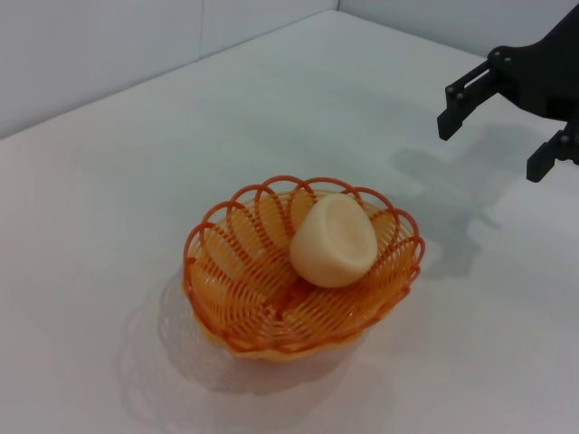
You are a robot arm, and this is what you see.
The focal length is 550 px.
| viewer distance to the spot at pixel (432, 169) | 21.5 inches |
| more distant of the spot at pixel (397, 187) / the spot at pixel (500, 26) | the spot at pixel (500, 26) |
| viewer distance to the spot at pixel (366, 403) | 12.5 inches |
| the spot at pixel (60, 183) camera depth | 16.9 inches |
| dist the spot at pixel (397, 187) to the spot at pixel (60, 183) | 11.4 inches |
| proximity winner the spot at pixel (505, 278) vs the spot at pixel (461, 378) | the spot at pixel (461, 378) |
| the spot at pixel (432, 169) / the spot at pixel (505, 278) distance | 6.0 inches |
